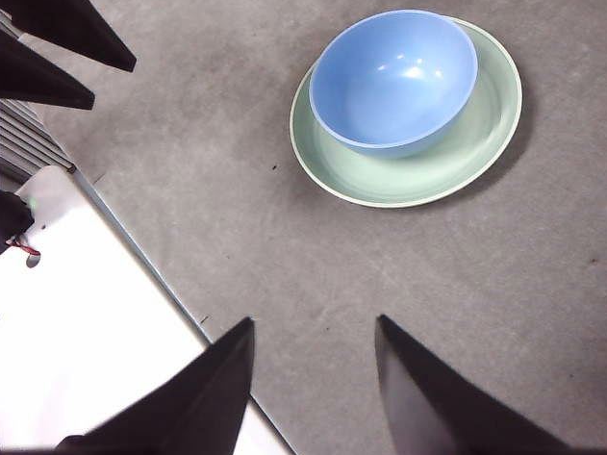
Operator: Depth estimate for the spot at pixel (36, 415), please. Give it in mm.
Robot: 401 mm
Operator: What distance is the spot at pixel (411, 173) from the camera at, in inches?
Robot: 14.7 in
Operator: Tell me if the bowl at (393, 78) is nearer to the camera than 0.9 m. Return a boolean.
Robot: True
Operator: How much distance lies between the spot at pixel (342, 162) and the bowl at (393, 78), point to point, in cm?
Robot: 9.1 cm
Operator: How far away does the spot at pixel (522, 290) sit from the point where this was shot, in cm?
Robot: 31.6 cm
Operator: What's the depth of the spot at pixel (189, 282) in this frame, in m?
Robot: 0.405 m
